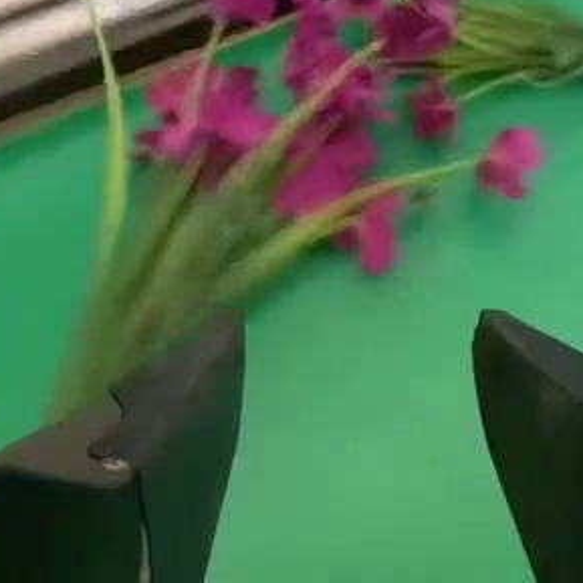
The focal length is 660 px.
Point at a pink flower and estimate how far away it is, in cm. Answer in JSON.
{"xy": [513, 158], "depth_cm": 28.2}
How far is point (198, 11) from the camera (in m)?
0.335
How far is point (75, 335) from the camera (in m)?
0.242
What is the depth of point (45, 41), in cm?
31.5
